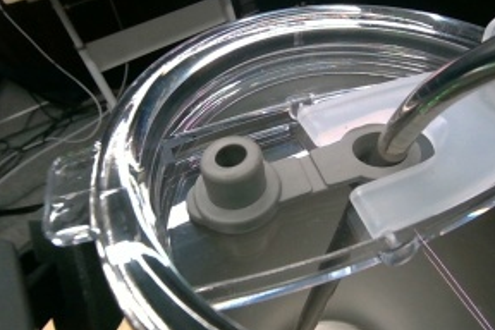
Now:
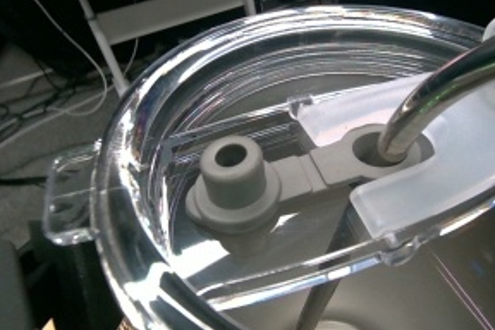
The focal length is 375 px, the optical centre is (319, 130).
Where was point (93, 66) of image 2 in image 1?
[87, 94]
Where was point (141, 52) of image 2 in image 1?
[132, 76]
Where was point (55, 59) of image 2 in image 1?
[50, 91]
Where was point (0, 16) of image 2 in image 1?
out of view
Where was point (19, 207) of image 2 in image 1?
[26, 233]
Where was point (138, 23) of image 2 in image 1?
[126, 48]
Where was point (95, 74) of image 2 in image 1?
[89, 102]
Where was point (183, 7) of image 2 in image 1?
[168, 29]
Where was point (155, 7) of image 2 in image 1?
[141, 32]
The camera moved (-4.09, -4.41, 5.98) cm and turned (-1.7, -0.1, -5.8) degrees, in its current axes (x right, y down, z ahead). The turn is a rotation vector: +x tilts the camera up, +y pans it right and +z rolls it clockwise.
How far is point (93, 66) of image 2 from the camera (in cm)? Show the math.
In image 1: (87, 94)
Lens distortion: small
Corrected for the turn = (87, 94) rotated by (1.7, 0.1, 5.8) degrees = (92, 59)
Disparity in y = 59 - 66 = -7 px, too small to triangulate
Depth by eye ≈ 191.2 cm
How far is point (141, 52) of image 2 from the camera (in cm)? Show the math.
In image 1: (132, 76)
Lens distortion: small
Corrected for the turn = (132, 76) rotated by (1.7, 0.1, 5.8) degrees = (139, 46)
Disparity in y = 46 - 52 = -6 px, too small to triangulate
Depth by eye ≈ 209.6 cm
